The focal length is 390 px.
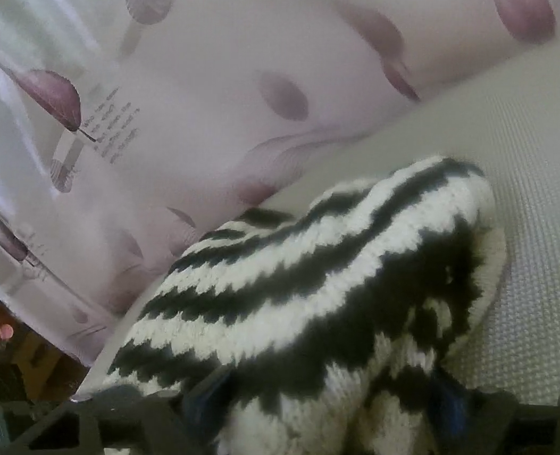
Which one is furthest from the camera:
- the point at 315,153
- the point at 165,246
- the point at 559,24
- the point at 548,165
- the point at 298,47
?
the point at 165,246

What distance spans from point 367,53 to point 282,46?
0.105 m

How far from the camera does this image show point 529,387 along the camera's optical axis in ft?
0.359

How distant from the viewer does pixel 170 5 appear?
0.457 meters

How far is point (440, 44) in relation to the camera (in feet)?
1.211

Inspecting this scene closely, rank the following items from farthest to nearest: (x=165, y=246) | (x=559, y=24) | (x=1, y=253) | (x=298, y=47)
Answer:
(x=1, y=253) → (x=165, y=246) → (x=298, y=47) → (x=559, y=24)

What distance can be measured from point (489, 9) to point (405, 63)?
115mm

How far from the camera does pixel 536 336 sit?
0.123 metres

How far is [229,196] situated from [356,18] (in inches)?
13.39

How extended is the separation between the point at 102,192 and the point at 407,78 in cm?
62.4

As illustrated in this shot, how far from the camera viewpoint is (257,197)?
2.021ft

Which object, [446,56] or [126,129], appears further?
[126,129]

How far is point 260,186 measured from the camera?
602 millimetres

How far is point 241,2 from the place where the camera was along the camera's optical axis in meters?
0.433

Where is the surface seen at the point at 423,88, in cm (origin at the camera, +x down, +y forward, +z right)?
(-16.3, 41.6, 15.8)

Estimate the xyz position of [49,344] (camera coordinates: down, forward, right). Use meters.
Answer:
(0.372, 1.185, -0.817)

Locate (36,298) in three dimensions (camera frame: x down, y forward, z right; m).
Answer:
(0.213, 1.175, -0.844)

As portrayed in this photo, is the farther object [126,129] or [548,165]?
[126,129]

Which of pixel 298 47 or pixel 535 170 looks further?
pixel 298 47

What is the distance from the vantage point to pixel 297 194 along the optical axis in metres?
0.513

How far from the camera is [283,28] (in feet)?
1.447

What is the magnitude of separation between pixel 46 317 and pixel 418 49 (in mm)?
1325

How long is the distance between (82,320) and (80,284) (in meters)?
0.374
